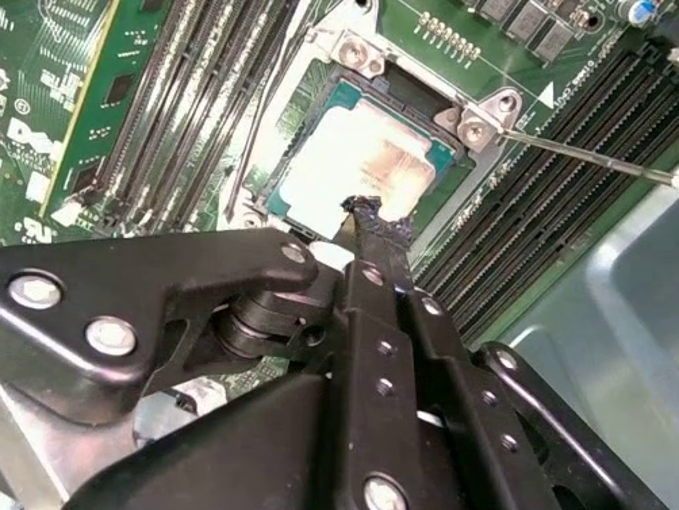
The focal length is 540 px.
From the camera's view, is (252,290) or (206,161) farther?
(206,161)

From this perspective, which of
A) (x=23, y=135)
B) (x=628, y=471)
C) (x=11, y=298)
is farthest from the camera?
(x=23, y=135)

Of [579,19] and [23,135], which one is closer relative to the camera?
[579,19]

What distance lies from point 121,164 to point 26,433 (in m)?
0.140

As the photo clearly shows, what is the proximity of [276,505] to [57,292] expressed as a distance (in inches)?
1.55

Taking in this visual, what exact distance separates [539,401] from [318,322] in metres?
0.048

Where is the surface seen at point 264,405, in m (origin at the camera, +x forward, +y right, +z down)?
(0.075, -0.011, 0.021)

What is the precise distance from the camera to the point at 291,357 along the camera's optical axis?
11.3cm

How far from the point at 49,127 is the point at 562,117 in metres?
0.174

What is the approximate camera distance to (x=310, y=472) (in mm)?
68

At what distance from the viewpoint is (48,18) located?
0.168 m

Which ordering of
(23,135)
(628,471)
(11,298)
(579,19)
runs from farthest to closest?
1. (23,135)
2. (579,19)
3. (628,471)
4. (11,298)

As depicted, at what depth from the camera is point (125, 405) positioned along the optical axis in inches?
2.69

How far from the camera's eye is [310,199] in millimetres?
188

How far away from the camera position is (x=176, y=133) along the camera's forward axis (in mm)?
182

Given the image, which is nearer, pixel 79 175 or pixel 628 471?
pixel 628 471

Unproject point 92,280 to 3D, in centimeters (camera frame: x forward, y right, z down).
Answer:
(7.5, -3.5, 0.4)

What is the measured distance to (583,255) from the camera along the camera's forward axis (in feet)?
0.675

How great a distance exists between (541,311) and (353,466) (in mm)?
169

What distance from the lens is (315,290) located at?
0.379ft

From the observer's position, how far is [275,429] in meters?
0.072

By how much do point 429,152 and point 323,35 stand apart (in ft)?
0.163

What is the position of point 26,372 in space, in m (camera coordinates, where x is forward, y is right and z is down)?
(0.064, -0.039, 0.015)
